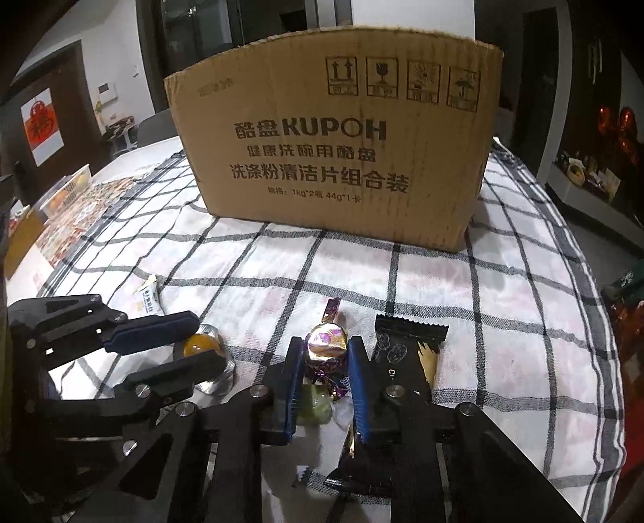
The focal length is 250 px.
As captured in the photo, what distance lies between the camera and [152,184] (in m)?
0.342

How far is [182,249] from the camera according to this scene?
20.2 centimetres

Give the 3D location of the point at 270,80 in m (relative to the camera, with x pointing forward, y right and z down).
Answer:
(0.110, -0.033, -0.116)

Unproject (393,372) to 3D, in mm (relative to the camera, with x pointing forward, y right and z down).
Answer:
(112, 33, 47)

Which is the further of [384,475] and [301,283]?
[301,283]

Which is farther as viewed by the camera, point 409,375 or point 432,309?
point 432,309

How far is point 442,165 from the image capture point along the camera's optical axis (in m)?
0.123

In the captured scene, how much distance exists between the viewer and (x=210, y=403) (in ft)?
0.371

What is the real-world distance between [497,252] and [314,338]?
0.165 m

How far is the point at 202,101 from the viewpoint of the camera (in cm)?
12.8

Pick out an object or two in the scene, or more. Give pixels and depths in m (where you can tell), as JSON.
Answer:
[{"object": "plastic basket", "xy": [68, 188]}, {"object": "open-topped cardboard box", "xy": [334, 153], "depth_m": 0.141}, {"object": "purple-gold wrapped candy", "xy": [326, 336], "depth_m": 0.120}, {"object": "black snack packet", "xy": [407, 353], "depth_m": 0.118}, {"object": "green candy", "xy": [315, 407], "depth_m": 0.104}]

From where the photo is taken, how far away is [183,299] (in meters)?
0.163

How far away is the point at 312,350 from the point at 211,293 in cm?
9.3

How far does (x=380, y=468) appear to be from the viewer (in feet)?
0.275

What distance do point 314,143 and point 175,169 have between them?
373mm

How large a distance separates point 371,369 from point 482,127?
134 mm

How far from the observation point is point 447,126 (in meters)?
0.104

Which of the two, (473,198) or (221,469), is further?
(473,198)
